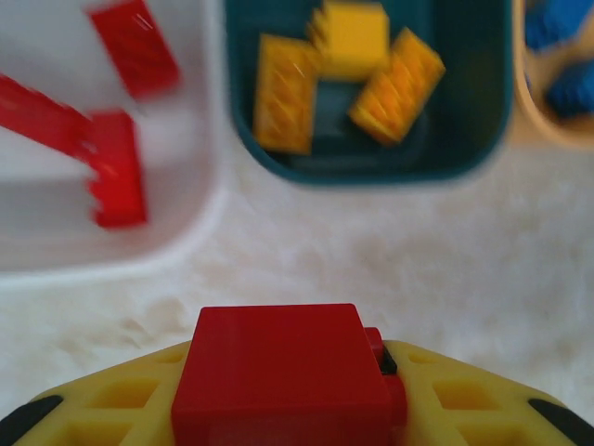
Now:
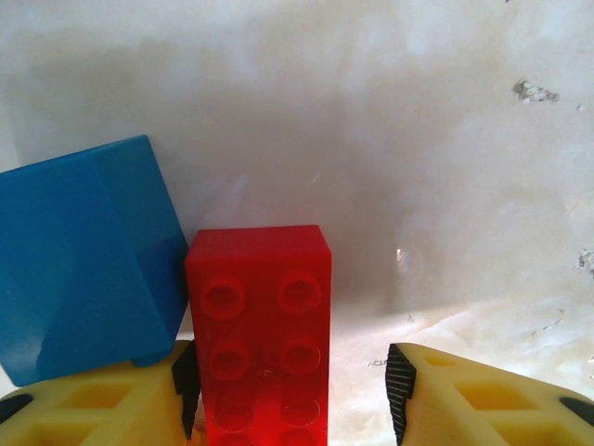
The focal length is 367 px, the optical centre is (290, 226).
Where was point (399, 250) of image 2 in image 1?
out of view
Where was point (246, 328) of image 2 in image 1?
out of view
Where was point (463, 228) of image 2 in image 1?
out of view
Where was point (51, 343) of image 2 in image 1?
out of view
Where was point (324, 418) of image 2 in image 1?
out of view
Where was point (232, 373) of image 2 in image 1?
out of view
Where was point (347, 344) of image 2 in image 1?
out of view
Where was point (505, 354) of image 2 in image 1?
out of view
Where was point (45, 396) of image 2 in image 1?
on the gripper
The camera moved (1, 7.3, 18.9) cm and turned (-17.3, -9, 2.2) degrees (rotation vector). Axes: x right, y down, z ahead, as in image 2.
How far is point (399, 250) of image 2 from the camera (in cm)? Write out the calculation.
In image 1: out of view, so can't triangulate
Depth by eye ≈ 10.1 cm
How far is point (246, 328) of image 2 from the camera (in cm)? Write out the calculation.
In image 1: out of view, so can't triangulate
Depth by eye ≈ 8.1 cm
